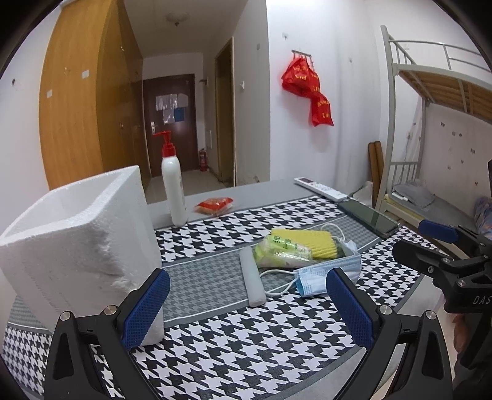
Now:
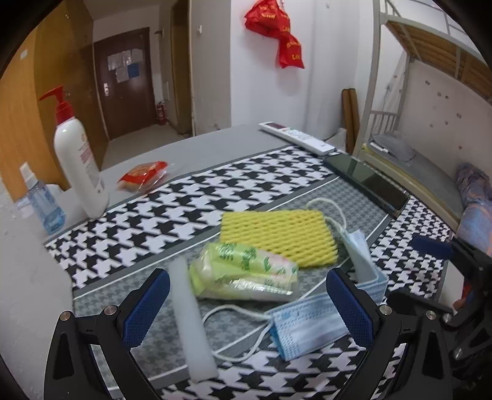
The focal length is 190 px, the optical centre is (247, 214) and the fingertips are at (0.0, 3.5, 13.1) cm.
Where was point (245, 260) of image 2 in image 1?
[285, 244]
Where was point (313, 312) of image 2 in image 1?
[319, 271]
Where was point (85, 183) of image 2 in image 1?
[180, 200]
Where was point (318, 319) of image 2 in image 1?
[322, 276]
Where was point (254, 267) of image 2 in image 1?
[289, 247]
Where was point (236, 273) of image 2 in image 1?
[280, 248]
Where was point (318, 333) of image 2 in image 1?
[322, 282]
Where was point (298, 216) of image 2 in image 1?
[314, 233]
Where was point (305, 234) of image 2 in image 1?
[318, 241]
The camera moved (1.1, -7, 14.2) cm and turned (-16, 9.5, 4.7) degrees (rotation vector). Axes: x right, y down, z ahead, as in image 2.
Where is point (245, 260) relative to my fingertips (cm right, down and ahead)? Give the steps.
Same point in image 1: (285, 244)
Lens distortion: small
Without the rotation = (285, 244) rotated by (16, -9.5, -4.7) degrees = (253, 189)
Parallax in y = 189 - 260 = -71 px
Pixels from centre = 189 - 214 = -25 px
Depth = (focal length * move down - pixels from centre * move ahead) / parallax = (190 * (-7) - (-25) * 14.2) / (-71) = (-1330 - (-355)) / (-71) = -975 / (-71) = 13.7 cm
Right of the camera = (x - centre x) * depth / focal length = (245 - 247) * 13.7 / 190 = -0.1 cm
Down from the camera = (y - centre y) * depth / focal length = (260 - 214) * 13.7 / 190 = 3.3 cm
From the fingertips = (right, down, depth) - fingertips = (-0.1, 3.3, 13.7) - (0.0, 3.5, 13.1) = (-0.1, -0.2, 0.6) cm
Between the fingers? maybe
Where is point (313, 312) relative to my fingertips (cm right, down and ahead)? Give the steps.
Same point in image 1: (319, 271)
Lens distortion: large, but it mostly cancels out here
Without the rotation = (319, 271) rotated by (16, -9.5, -4.7) degrees = (285, 211)
Parallax in y = 211 - 312 = -101 px
Pixels from centre = 211 - 214 = -3 px
Depth = (focal length * move down - pixels from centre * move ahead) / parallax = (190 * (-7) - (-3) * 14.2) / (-101) = (-1330 - (-42.6)) / (-101) = -1287.4 / (-101) = 12.7 cm
Right of the camera: about 5.2 cm
Down from the camera: about 7.6 cm
From the fingertips = (right, down, depth) - fingertips = (5.2, 7.6, 12.7) - (0.0, 3.5, 13.1) = (5.2, 4.1, -0.4) cm
Between the fingers? no
